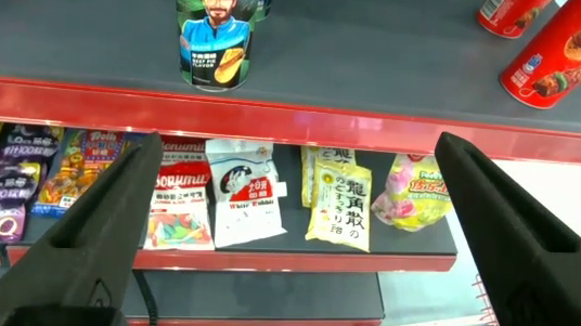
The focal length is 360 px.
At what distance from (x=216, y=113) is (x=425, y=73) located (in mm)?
240

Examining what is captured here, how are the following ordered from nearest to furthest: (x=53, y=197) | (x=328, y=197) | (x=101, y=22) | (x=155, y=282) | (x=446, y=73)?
(x=101, y=22) < (x=446, y=73) < (x=53, y=197) < (x=328, y=197) < (x=155, y=282)

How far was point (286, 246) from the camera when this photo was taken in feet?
2.259

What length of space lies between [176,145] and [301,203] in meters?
0.288

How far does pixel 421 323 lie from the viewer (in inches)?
42.70

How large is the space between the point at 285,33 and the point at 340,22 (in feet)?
0.261

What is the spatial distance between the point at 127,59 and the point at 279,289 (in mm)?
844

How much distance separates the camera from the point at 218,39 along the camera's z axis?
0.273 m

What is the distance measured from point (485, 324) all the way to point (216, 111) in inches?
47.63

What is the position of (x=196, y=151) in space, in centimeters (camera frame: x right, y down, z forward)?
(-19.4, -2.4, 73.1)

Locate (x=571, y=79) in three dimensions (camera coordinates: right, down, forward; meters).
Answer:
(0.290, -0.087, 0.388)

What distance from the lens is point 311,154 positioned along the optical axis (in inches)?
31.29

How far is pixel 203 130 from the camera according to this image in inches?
13.16

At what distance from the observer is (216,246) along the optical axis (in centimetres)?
65.9

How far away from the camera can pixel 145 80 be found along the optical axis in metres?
0.313

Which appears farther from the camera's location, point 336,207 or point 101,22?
point 336,207

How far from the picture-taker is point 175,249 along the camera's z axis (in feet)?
2.098

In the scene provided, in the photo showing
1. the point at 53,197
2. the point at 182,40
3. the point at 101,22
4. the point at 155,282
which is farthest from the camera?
the point at 155,282

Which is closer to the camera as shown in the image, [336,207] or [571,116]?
[571,116]

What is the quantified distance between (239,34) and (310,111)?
100 millimetres

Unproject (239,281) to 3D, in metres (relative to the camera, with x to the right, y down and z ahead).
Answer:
(-0.147, 0.336, 1.013)

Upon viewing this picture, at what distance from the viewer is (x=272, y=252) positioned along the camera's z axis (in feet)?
2.223

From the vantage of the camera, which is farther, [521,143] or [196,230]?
[196,230]
